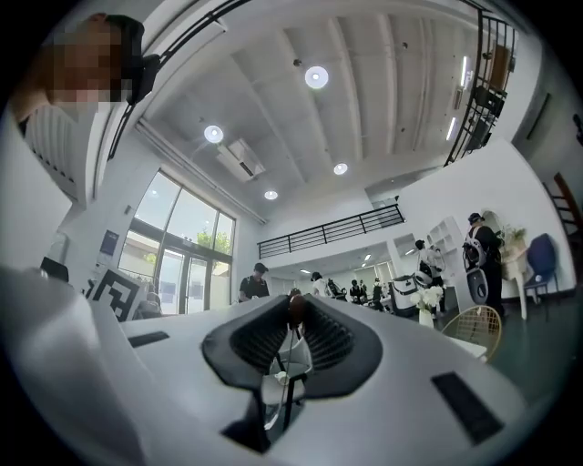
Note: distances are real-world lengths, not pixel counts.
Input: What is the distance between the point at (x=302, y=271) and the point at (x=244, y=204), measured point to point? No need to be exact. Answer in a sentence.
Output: The distance of the point at (x=302, y=271) from the point at (x=244, y=204) is about 430 cm.
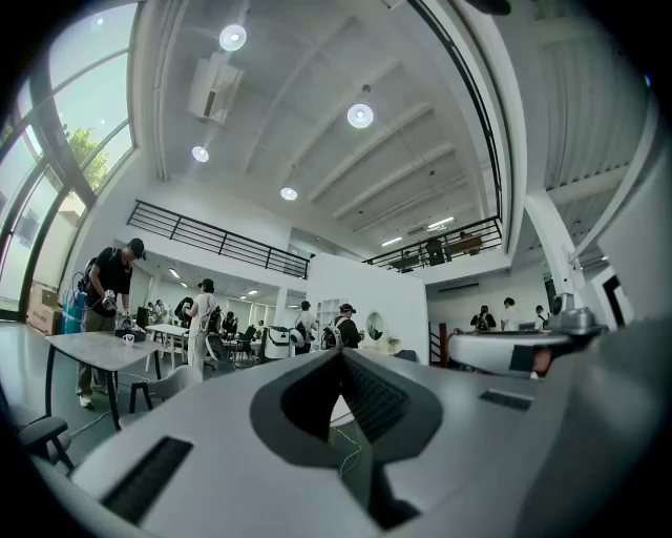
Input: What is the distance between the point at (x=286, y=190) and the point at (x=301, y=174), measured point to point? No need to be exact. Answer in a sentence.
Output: The distance of the point at (x=286, y=190) from the point at (x=301, y=174) is about 146 cm.
